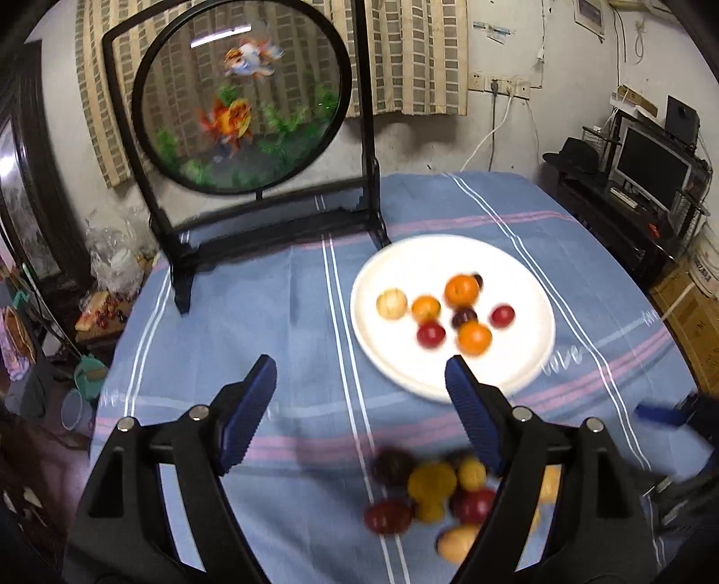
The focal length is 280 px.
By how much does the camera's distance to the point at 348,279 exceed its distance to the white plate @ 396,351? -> Roughly 9.8cm
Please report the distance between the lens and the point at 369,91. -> Roughly 30.6cm
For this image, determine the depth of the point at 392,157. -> Roughly 103.2cm
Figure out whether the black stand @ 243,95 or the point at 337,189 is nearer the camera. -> The black stand @ 243,95
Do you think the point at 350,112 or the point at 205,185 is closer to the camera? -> The point at 205,185
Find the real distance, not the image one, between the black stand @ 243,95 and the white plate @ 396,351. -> Roughly 37.0cm
